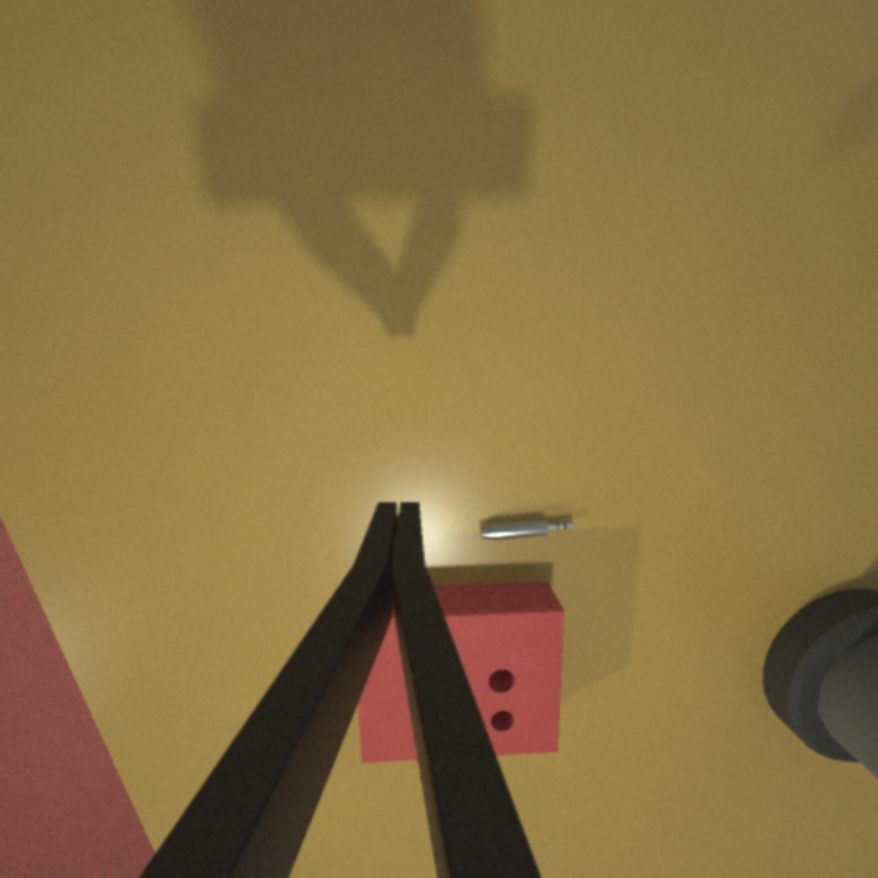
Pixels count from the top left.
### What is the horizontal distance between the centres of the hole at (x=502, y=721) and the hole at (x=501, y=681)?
2.1 centimeters

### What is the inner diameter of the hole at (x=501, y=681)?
1.2 centimeters

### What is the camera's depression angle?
79 degrees

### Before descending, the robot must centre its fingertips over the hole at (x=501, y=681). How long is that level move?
11.3 centimeters

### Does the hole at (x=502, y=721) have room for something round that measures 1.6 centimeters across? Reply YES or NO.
NO

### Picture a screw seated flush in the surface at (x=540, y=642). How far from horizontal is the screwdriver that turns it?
90 degrees

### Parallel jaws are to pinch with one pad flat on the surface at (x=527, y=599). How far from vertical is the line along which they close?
90 degrees

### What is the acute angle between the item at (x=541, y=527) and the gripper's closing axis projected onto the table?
4 degrees

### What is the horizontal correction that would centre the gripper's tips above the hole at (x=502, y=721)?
13.3 centimeters

